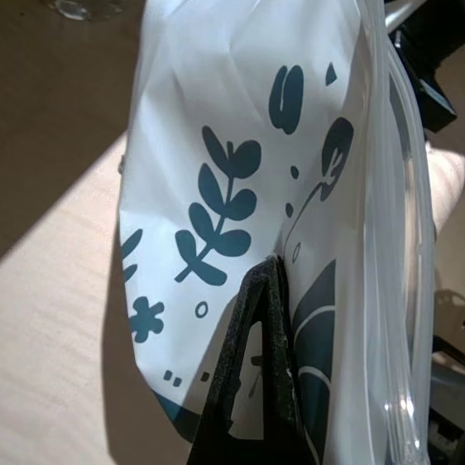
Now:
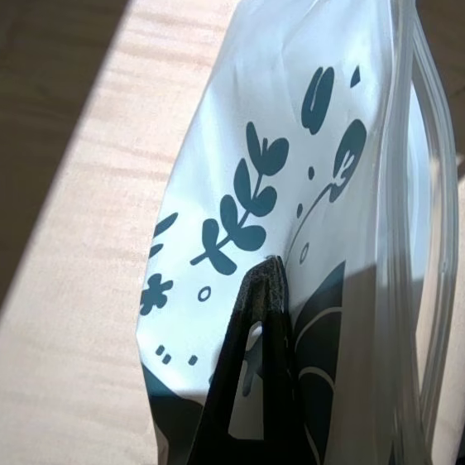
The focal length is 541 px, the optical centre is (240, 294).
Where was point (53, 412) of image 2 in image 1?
[110, 242]
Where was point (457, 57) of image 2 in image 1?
[430, 134]
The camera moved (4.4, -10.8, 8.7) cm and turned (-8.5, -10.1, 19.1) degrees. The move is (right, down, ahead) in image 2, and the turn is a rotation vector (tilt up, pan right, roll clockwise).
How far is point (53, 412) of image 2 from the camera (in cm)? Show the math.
Match in image 1: (110, 242)
Lens distortion: small
With the camera's turn undone = (110, 242) rotated by (8.5, 10.1, -19.1) degrees = (182, 193)
Disparity in y = 193 - 412 = -219 px
Pixels from centre = 193 - 294 = -101 px
Depth = (focal length · move down - pixels from centre · move ahead) / disparity = (541 · (-10.8) - (-101) · 8.7) / (-219) = (-5842.8 - (-878.7)) / (-219) = -4964.1 / (-219) = 22.7 cm
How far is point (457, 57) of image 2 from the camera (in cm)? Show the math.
Match in image 1: (430, 134)
Lens distortion: small
With the camera's turn undone = (430, 134) rotated by (8.5, 10.1, -19.1) degrees = (472, -53)
Disparity in y = -53 - 57 = -110 px
Pixels from centre = -53 - 294 = -347 px
Depth = (focal length · move down - pixels from centre · move ahead) / disparity = (541 · (-10.8) - (-347) · 8.7) / (-110) = (-5842.8 - (-3018.9)) / (-110) = -2823.9 / (-110) = 25.7 cm
